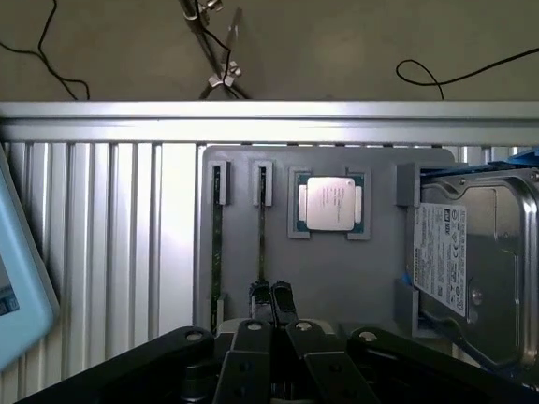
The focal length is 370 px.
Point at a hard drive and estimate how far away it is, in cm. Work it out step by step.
Pixel: (471, 266)
Opposite edges: (473, 173), (473, 356)
Apparent span = 356 − 173 = 183 px
Real span ≈ 9.8 cm
Depth = focal length × real span / apparent span = 370 × 9.8 / 183 = 19.8 cm
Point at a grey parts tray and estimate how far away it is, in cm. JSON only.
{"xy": [342, 274], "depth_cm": 30.0}
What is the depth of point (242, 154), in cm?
30.9
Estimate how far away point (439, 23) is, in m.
1.153
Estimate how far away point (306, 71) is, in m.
1.171
